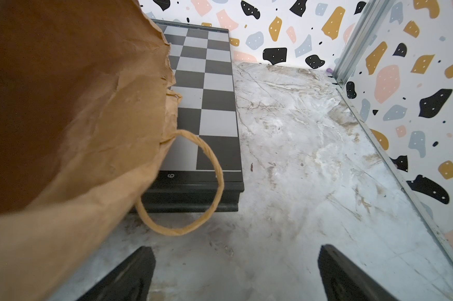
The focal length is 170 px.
Operator: Which way should the end effector shift to line up with the chessboard seen at (182, 190), left or right?
Robot: Left
Operator: how much further forward from the gripper tips to the chessboard seen at (182, 190)
Robot: 50 mm
Operator: If I want the jaws centered on the chessboard seen at (182, 190) vertically in the wrist view, how far up or down do I go?
Robot: 1 mm up
